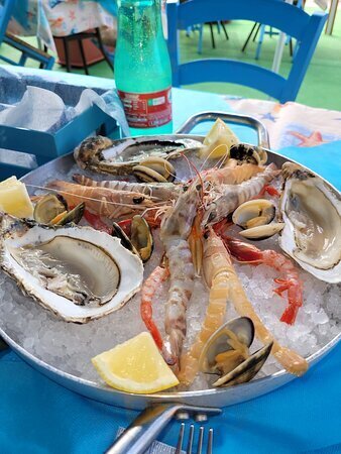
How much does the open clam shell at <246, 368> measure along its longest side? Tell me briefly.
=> It's about 0.04 m long.
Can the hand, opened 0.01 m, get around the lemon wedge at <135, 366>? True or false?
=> false
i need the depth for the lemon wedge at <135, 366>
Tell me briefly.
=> It's roughly 0.39 m from the lens.
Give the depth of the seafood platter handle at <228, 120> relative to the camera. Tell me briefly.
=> Roughly 0.62 m from the viewpoint.
